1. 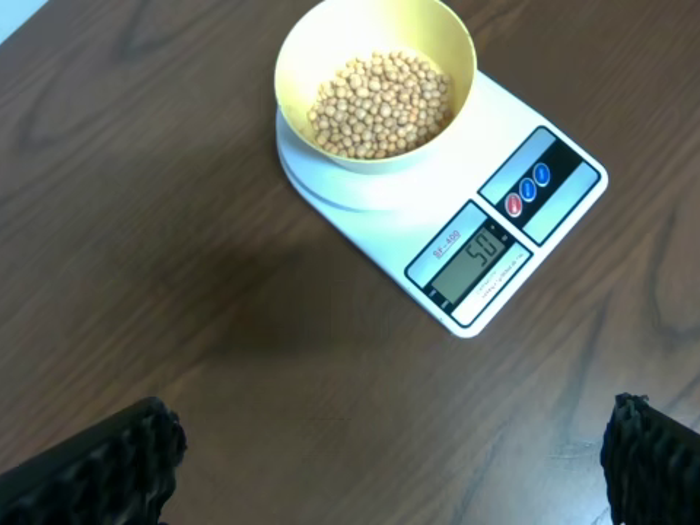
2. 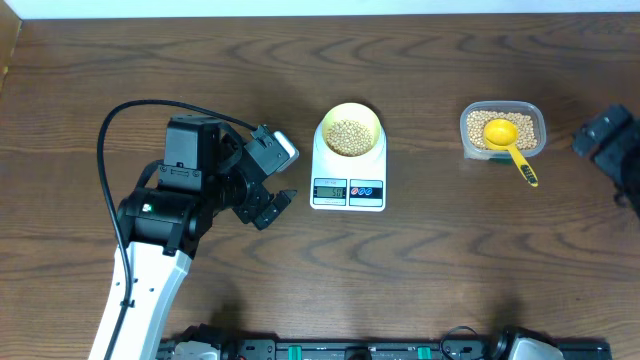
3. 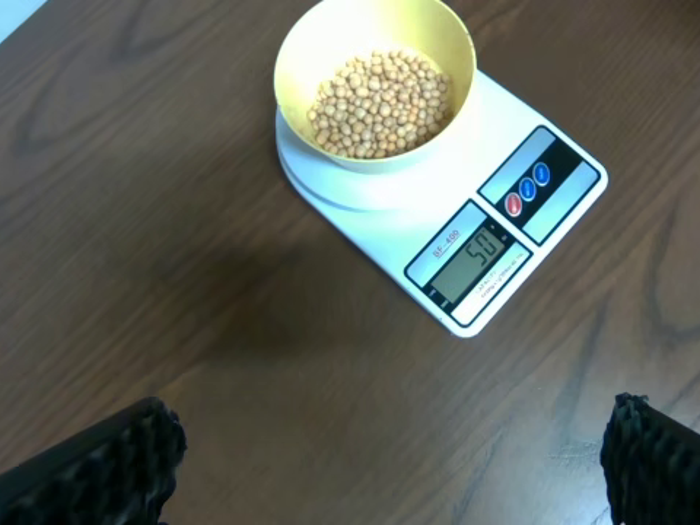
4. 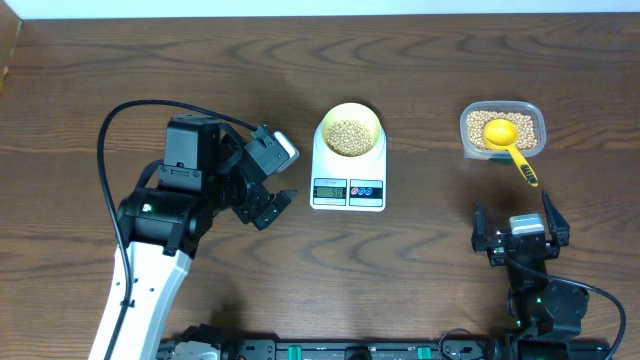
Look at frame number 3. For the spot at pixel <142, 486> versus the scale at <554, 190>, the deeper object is the scale at <554, 190>.
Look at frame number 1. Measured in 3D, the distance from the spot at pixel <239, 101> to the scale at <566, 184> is 25.9 cm.
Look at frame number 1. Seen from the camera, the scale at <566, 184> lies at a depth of 30.5 cm.
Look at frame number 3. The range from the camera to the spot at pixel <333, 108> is 31.2 cm.
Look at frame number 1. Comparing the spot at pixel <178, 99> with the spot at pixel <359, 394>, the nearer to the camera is the spot at pixel <359, 394>.
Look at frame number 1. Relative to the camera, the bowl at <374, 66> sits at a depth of 32.1 cm.
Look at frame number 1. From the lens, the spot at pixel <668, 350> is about 28.2 cm away.
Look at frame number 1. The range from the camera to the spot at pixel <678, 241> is 29.7 cm.
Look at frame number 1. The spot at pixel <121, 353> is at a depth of 35.1 cm.
